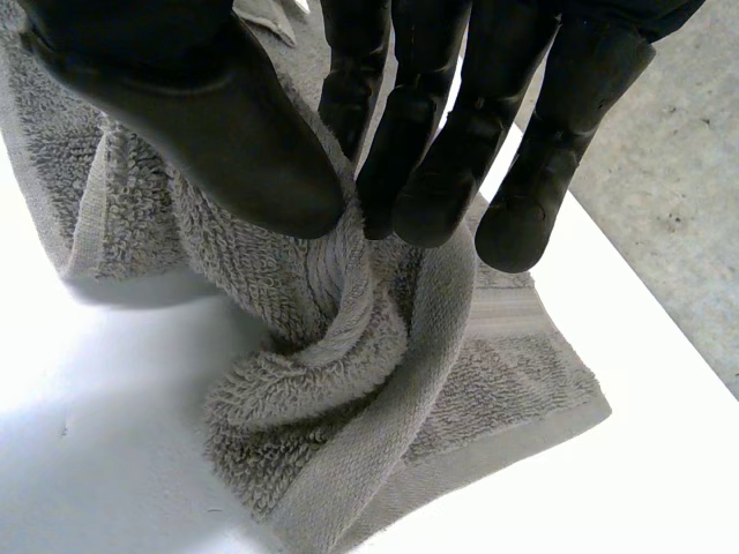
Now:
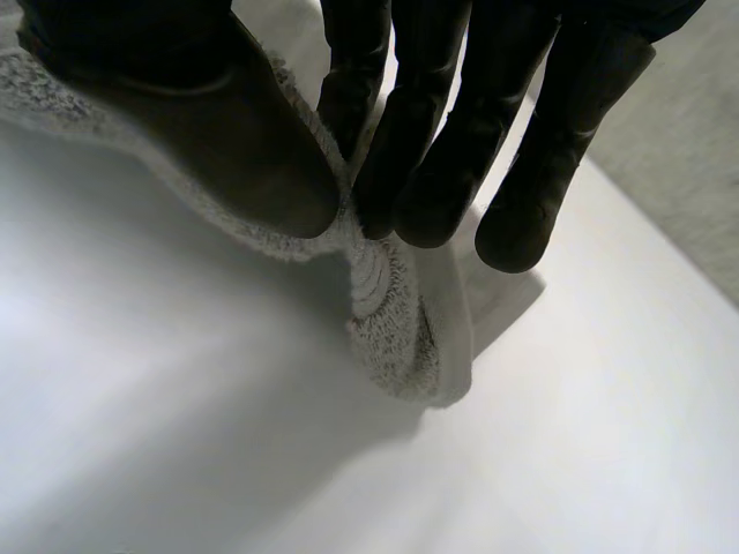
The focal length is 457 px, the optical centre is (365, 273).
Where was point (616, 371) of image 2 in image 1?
out of view
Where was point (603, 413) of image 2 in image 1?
out of view
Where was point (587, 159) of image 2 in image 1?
[645, 288]
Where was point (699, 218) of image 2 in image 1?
out of view
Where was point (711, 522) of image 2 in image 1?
out of view
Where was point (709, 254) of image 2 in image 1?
out of view
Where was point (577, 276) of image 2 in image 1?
[655, 432]
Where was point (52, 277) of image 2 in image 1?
out of view
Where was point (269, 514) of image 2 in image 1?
out of view
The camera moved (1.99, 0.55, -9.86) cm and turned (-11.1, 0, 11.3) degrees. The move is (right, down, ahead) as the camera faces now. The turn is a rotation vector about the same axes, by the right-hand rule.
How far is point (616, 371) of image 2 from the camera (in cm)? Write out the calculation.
Match in image 1: out of view, so can't triangulate
Depth by eye ≈ 39.1 cm
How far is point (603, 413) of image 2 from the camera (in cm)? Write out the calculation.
Match in image 1: out of view, so can't triangulate
Depth by eye ≈ 35.3 cm
